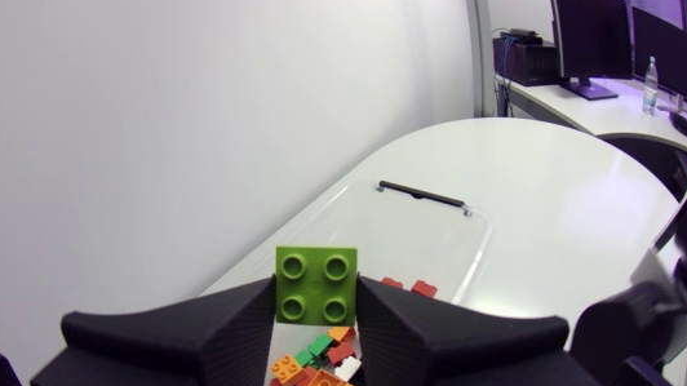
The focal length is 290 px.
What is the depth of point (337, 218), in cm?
35.0
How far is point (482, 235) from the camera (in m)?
0.24
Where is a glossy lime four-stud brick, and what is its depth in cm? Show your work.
Location: (315, 279)
Edge pixels: (314, 324), (315, 246)
Apparent size = sqrt((315 - 314)^2 + (324 - 246)^2) = 78 px
True size: about 3.1 cm
Distance = focal length * true size / apparent size = 290 * 3.1 / 78 = 11.5 cm
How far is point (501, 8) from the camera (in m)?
1.39
